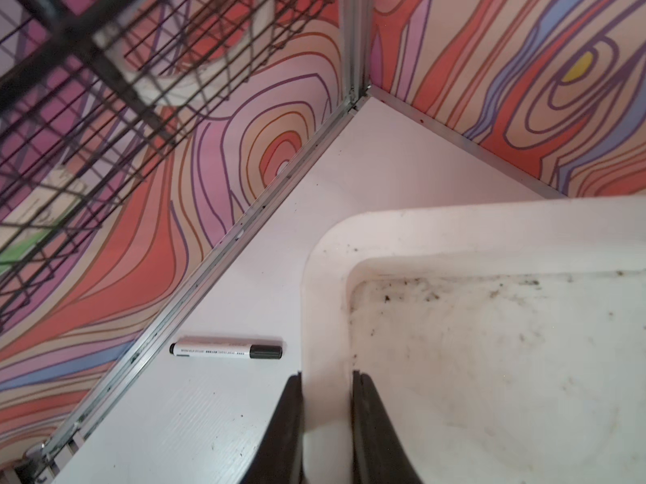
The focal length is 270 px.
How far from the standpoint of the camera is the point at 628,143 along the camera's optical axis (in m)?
0.293

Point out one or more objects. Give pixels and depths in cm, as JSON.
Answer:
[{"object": "marker", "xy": [226, 352], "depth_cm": 34.0}]

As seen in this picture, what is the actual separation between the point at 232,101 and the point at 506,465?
35.8cm

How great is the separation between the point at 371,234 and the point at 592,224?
6.8cm

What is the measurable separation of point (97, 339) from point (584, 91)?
638 mm

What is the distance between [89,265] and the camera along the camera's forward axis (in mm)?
290

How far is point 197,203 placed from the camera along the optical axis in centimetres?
36.2

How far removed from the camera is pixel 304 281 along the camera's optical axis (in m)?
0.088

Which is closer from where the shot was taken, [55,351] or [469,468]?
[469,468]

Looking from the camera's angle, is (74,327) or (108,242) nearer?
(108,242)

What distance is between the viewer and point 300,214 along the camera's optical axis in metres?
0.398

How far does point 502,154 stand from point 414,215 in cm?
40.8

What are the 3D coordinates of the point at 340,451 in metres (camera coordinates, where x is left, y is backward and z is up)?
(-0.004, -0.063, -0.045)

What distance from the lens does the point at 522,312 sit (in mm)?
106

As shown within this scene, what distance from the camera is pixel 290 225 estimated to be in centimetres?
39.4

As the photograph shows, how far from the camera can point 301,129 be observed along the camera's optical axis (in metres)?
0.454

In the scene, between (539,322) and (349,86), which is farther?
(349,86)

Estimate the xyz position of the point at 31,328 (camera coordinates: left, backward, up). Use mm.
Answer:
(291, -276, -81)
